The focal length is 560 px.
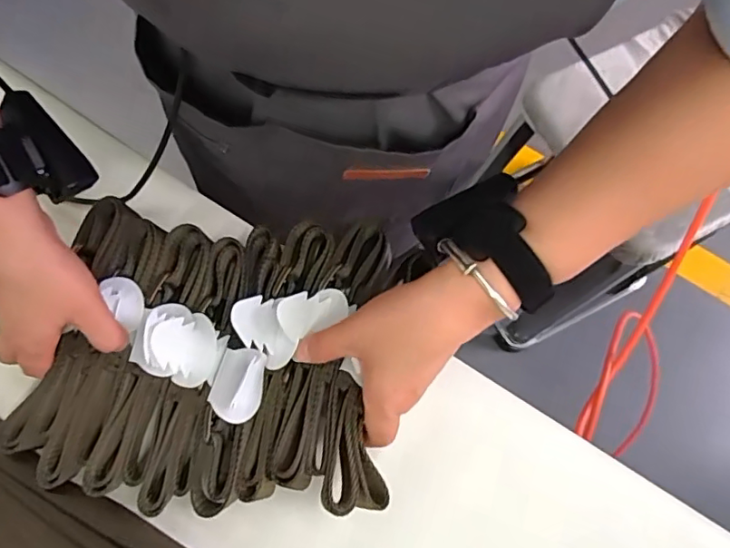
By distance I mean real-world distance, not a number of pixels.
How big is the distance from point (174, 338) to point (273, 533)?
162mm

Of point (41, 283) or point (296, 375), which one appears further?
point (296, 375)

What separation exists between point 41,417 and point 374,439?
23.5cm

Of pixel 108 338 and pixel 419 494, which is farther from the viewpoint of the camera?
pixel 419 494

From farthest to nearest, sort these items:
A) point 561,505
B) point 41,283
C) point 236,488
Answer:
point 561,505 > point 236,488 > point 41,283

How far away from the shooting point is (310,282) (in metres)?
0.413

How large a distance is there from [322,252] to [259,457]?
0.511ft

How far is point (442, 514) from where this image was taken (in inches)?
16.52

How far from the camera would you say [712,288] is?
1420mm

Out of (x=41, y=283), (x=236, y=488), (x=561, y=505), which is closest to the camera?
(x=41, y=283)

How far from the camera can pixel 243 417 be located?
0.377 metres

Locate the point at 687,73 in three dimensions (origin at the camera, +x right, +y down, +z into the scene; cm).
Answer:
(16.5, -10.3, 29.8)

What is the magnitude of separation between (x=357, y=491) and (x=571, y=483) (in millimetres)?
168

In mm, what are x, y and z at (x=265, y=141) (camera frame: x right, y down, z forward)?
(-76, -101, 419)

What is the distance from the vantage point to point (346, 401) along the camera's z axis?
1.219 ft

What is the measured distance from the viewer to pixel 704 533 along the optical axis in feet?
1.354

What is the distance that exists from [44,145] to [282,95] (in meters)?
0.160

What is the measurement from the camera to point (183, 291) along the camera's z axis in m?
0.405

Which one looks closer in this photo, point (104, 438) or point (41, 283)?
point (41, 283)

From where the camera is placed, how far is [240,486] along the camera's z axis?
1.223 feet

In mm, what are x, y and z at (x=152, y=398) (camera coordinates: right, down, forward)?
(-151, 89, 385)

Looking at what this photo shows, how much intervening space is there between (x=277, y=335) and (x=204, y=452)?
9.6 cm

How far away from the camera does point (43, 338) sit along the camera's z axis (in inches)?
13.28
